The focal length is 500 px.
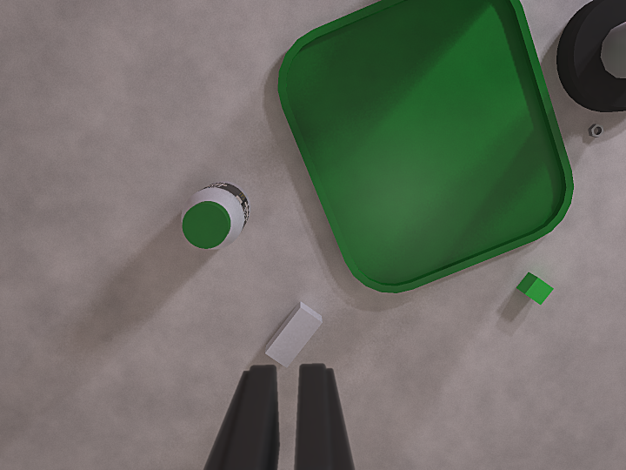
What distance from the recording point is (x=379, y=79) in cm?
39.6

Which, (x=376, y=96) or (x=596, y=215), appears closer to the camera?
(x=376, y=96)

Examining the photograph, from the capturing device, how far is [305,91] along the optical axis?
0.396m

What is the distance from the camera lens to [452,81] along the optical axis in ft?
1.306

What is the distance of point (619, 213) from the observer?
0.427 m

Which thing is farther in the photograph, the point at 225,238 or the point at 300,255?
the point at 300,255

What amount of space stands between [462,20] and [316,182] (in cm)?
16.8

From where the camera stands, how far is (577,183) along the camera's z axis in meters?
0.420

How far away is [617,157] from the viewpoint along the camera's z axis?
0.417m

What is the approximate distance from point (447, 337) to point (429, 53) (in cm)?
23.9

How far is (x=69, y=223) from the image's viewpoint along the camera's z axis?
41.3 cm

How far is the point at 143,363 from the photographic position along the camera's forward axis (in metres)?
0.438

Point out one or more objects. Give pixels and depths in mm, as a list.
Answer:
- tray (427, 136): 406 mm
- bottle (216, 215): 325 mm
- nut (598, 133): 410 mm
- block (293, 334): 421 mm

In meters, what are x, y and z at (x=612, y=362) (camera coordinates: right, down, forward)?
(0.271, 0.115, 0.453)

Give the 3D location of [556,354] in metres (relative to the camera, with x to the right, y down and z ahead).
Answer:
(0.218, 0.107, 0.450)

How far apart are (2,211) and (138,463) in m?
0.250

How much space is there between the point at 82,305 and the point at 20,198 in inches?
3.96
